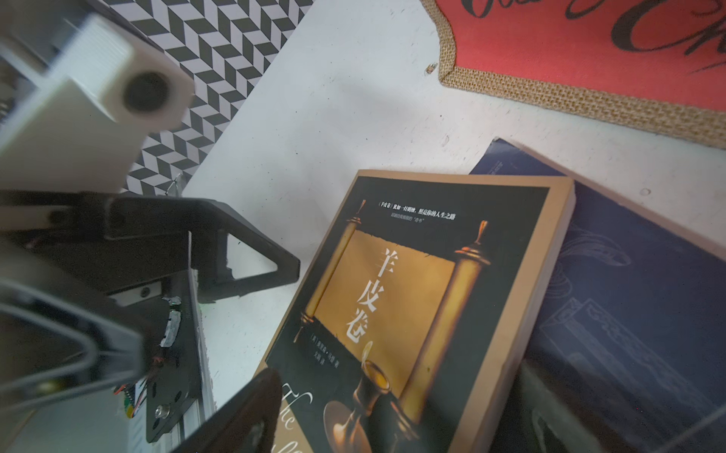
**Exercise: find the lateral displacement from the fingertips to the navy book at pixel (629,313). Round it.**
8 centimetres right, more or less.

